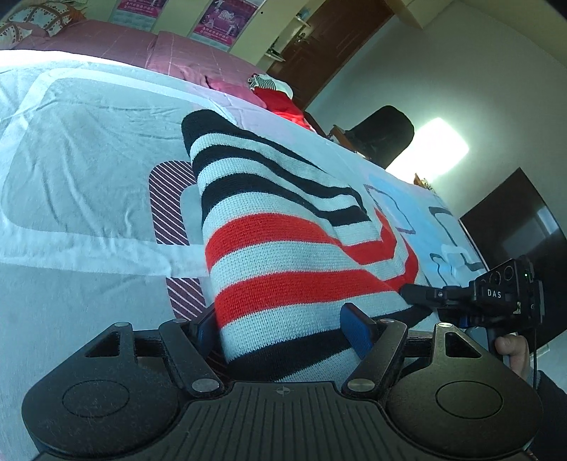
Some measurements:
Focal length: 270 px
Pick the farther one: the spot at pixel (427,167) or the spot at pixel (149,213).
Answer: spot at pixel (427,167)
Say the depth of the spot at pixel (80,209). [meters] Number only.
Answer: 0.14
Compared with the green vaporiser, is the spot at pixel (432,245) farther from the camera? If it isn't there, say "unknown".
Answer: unknown
